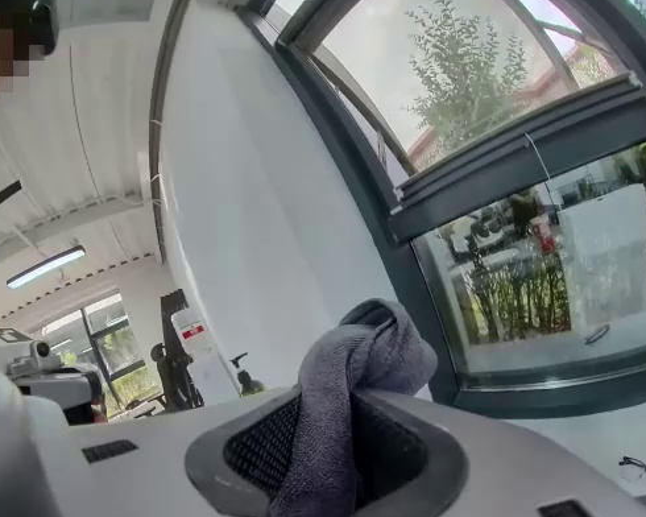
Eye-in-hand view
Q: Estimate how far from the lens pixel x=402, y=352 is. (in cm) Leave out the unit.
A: 10.2
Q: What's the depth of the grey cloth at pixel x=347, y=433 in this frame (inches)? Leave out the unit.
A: 3.1
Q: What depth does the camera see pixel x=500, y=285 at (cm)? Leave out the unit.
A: 45.6
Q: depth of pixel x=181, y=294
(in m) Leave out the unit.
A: 2.300
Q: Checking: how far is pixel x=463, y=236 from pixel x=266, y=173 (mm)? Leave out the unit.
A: 527
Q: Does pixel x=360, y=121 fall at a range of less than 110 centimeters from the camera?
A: Yep.
